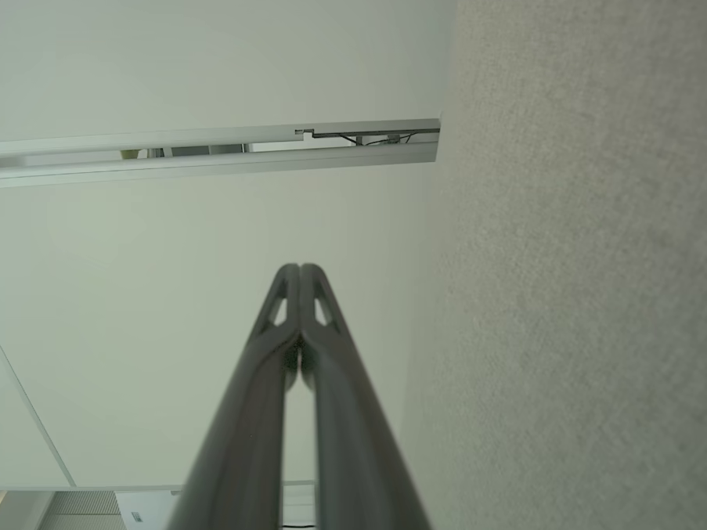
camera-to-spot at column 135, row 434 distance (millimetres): 884
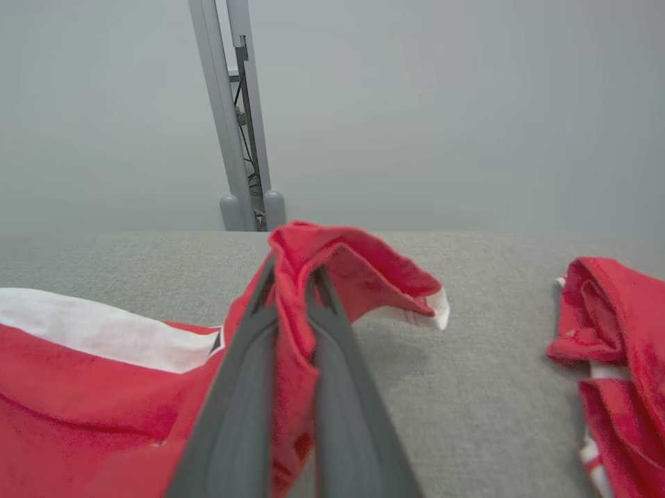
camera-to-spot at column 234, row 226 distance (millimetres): 682
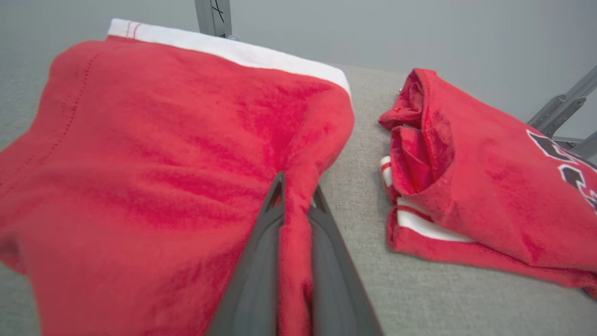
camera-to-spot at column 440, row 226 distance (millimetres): 131
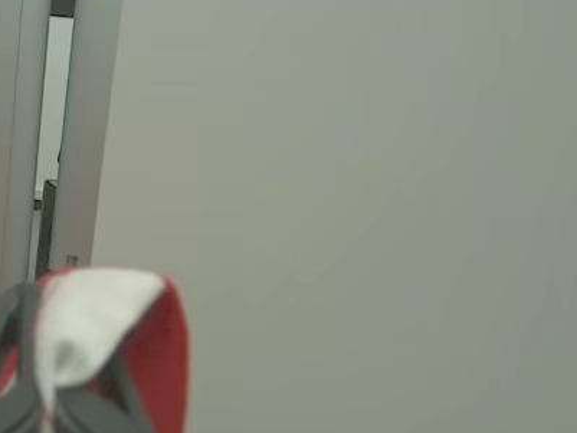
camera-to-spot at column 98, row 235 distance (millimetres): 502
